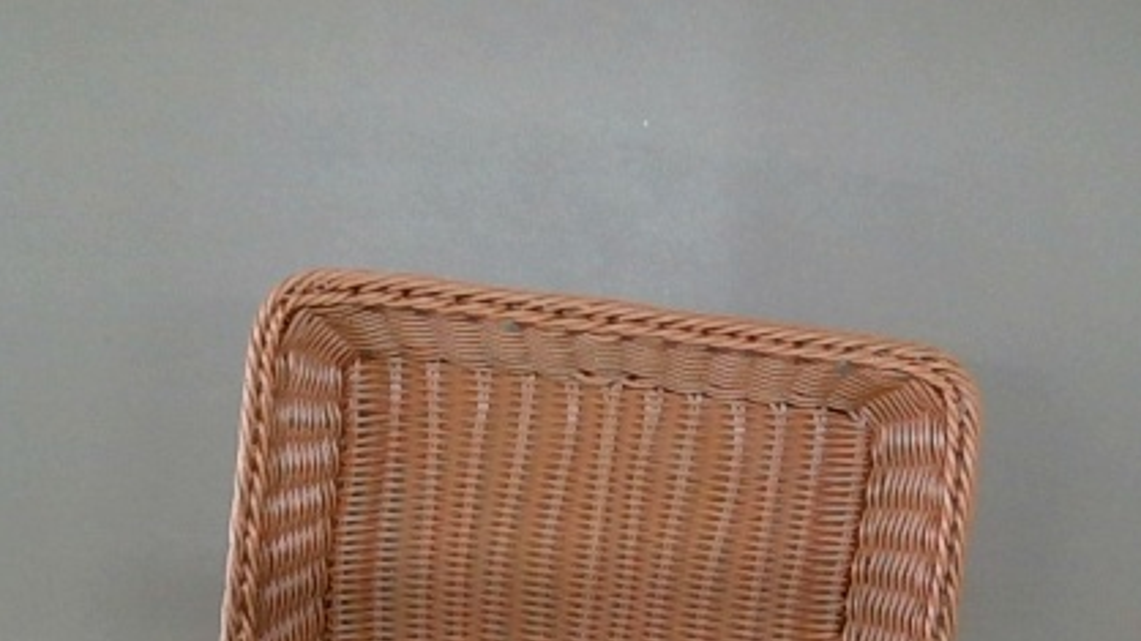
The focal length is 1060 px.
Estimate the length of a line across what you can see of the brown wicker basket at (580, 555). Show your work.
Actual size ~ 34.1 cm
Edges: (233, 513), (954, 599)
Size in the image = sqrt((954 - 233)**2 + (599 - 513)**2) = 726 px
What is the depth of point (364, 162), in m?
0.547
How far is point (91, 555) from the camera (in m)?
0.562
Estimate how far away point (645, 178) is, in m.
0.548
